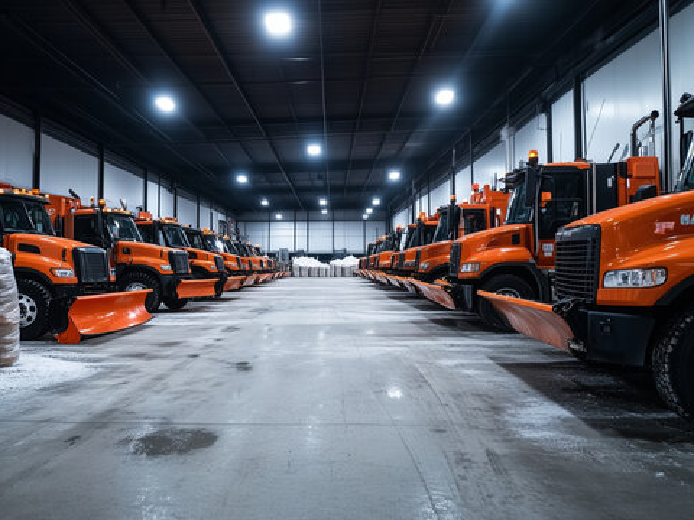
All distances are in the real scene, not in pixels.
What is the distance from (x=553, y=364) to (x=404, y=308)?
21.9 feet

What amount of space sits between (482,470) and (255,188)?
1338 inches

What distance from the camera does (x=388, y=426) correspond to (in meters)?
3.30

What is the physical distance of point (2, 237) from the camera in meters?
6.96

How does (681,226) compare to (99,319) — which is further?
(99,319)

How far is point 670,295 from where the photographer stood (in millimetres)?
3336

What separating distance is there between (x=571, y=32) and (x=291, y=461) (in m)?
12.5

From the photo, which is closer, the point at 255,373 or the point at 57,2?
the point at 255,373

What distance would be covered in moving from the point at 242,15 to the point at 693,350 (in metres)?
11.0

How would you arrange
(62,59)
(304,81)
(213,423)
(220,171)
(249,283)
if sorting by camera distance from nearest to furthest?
(213,423)
(62,59)
(304,81)
(249,283)
(220,171)

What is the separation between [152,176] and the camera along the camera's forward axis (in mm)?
25891

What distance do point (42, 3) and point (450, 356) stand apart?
37.5 feet

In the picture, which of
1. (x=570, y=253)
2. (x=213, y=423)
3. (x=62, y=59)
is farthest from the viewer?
(x=62, y=59)

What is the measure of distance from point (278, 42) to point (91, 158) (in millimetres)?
11590

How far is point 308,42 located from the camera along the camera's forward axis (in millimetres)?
12100

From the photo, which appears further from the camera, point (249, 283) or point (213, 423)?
point (249, 283)

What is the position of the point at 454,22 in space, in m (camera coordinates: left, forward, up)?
(-2.65, 11.30, 5.91)

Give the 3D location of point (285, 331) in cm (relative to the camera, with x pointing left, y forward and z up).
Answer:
(111, 794, -127)

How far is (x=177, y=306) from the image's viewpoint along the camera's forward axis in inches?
457

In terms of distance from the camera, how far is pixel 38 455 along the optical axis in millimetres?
2697

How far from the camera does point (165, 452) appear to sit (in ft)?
9.09

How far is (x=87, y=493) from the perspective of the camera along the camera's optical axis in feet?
7.44

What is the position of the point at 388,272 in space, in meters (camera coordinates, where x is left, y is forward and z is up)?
(-1.71, 19.11, -0.52)
